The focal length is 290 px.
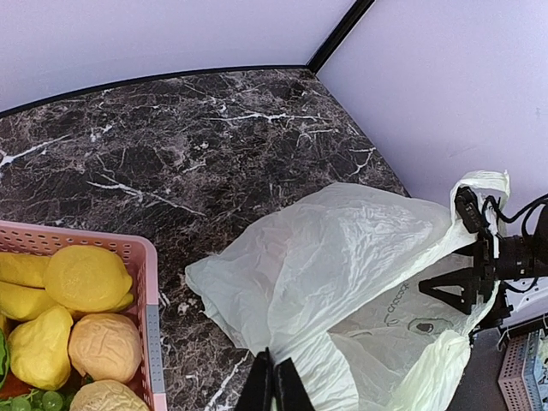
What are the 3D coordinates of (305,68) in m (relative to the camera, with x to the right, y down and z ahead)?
(0.108, -0.386, 0.759)

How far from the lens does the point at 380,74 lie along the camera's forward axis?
70.3cm

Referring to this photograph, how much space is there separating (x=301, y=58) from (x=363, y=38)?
189 mm

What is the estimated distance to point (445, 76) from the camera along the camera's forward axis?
581 millimetres

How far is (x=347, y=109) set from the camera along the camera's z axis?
32.07 inches

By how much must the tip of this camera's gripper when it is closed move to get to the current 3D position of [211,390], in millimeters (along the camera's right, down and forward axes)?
(-66, 158, 199)

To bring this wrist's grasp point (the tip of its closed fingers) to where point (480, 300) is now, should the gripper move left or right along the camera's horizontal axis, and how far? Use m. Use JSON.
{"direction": "right", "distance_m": 0.256}

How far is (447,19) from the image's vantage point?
515 mm

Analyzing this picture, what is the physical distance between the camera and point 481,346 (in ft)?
1.84

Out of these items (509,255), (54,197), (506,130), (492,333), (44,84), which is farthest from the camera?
(492,333)

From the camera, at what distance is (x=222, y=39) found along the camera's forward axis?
532mm

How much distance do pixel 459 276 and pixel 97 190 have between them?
0.46 metres

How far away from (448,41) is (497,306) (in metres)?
0.60

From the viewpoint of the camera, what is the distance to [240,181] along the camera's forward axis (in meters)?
0.46

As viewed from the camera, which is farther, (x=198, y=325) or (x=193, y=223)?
(x=193, y=223)

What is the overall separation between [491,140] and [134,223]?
75.9cm

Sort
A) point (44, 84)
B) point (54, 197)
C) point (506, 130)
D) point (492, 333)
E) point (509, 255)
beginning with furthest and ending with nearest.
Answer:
point (492, 333) > point (506, 130) > point (44, 84) > point (54, 197) > point (509, 255)

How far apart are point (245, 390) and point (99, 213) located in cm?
33.5

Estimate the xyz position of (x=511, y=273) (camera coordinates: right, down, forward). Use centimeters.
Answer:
(30.2, 8.2, 26.7)

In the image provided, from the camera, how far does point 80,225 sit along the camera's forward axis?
310 mm

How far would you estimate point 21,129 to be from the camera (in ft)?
1.03

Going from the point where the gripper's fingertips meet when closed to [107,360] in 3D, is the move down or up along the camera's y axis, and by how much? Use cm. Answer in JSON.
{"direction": "down", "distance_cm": 7.7}

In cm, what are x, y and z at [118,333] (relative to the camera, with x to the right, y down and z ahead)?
(-13.2, 11.3, 22.2)

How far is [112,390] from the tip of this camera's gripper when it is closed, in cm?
17.5

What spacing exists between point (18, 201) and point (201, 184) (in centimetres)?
26.3

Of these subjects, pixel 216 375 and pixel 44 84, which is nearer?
pixel 216 375

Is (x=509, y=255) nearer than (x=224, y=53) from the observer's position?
Yes
